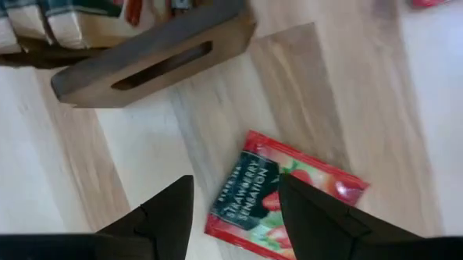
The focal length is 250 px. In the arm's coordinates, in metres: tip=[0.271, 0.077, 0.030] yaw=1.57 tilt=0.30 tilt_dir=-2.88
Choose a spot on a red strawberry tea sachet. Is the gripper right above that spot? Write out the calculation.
Red strawberry tea sachet: at (245, 223)
Where the gripper would land: (237, 173)
Offset right in the image ≈ 0.004 m
Offset up in the image ≈ -0.029 m
Image right, in the arm's axes = (cos(yaw), sin(yaw)) = (cos(1.57), sin(1.57)) = (0.001, 1.000)
Image up, in the arm's axes = (-sin(yaw), cos(yaw)) = (-1.000, 0.001)
Move = offset right · image right + offset up · image up = 0.004 · (0.001, 1.000) + (-0.029) · (-1.000, 0.001) = (0.029, 0.004) m
Target = tip + move = (0.271, 0.077) + (0.029, 0.004) = (0.300, 0.081) m
Length of the move = √(0.029² + 0.004²) = 0.029 m
Lined up (within 0.02 m)? 0.029 ≥ 0.02, so no
